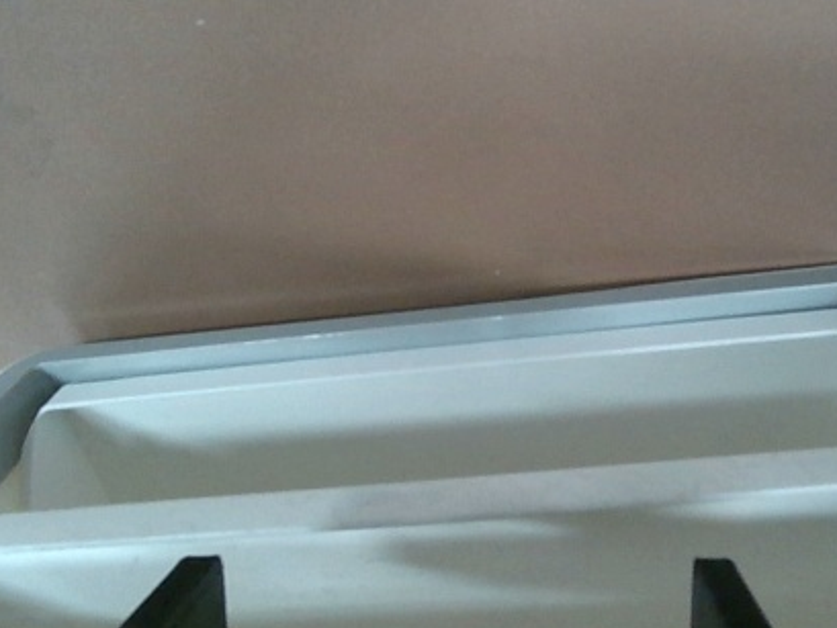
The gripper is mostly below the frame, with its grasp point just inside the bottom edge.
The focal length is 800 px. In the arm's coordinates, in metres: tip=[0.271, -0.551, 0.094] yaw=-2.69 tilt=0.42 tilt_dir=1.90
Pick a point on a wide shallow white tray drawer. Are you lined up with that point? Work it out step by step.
Wide shallow white tray drawer: pixel (465, 500)
Going straight down, the gripper lands at: (464, 565)
Gap right in the image ≈ 0.000 m
Gap up in the image ≈ 0.014 m
Image right, in the arm's axes = (cos(yaw), sin(yaw)) = (cos(-2.69), sin(-2.69)) = (-0.900, -0.436)
Image up, in the arm's axes = (-sin(yaw), cos(yaw)) = (0.436, -0.900)
Move = gap right · image right + gap up · image up = 0.000 · (-0.900, -0.436) + 0.014 · (0.436, -0.900) = (0.006, -0.013) m
New position = tip + move = (0.271, -0.551) + (0.006, -0.013) = (0.277, -0.564) m
Length of the move = √(0.006² + (-0.013)²) = 0.014 m
Lined up (within 0.02 m)? 0.014 < 0.02, so yes
